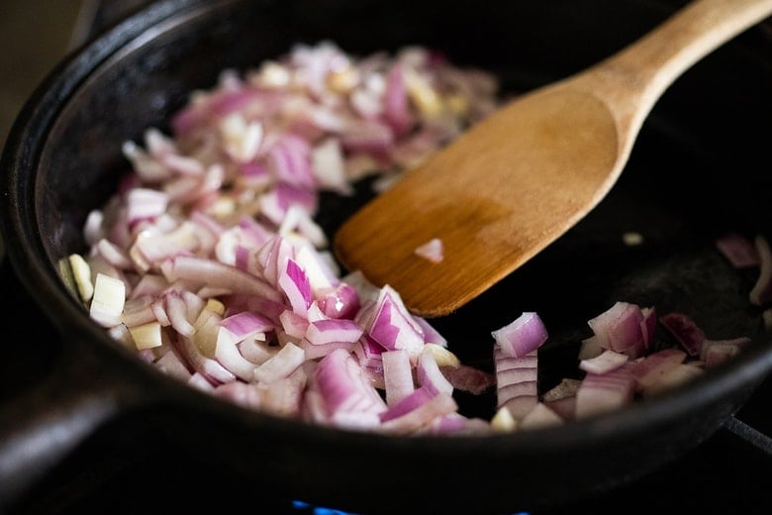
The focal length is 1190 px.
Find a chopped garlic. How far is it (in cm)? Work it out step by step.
Location: (107, 300)
Edges: (106, 326), (109, 275)
Size in pixels = sqrt((109 - 106)^2 + (326 - 275)^2) = 51 px
Actual size ≈ 1.2 cm
Distance = focal length * actual size / size in pixels = 1190 * 1.2 / 51 = 28.0 cm
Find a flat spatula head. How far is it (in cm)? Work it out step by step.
Location: (486, 201)
Edges: (367, 276), (613, 118)
Size in pixels = sqrt((613 - 367)^2 + (276 - 118)^2) = 292 px
Actual size ≈ 7.6 cm
Distance = focal length * actual size / size in pixels = 1190 * 7.6 / 292 = 31.0 cm
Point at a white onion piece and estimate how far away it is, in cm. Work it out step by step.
Location: (521, 335)
Edges: (499, 346), (543, 325)
Size in pixels = sqrt((543 - 499)^2 + (346 - 325)^2) = 49 px
Actual size ≈ 1.2 cm
Distance = focal length * actual size / size in pixels = 1190 * 1.2 / 49 = 29.1 cm
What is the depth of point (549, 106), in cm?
31.9
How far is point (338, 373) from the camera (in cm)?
26.3
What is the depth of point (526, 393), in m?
0.276
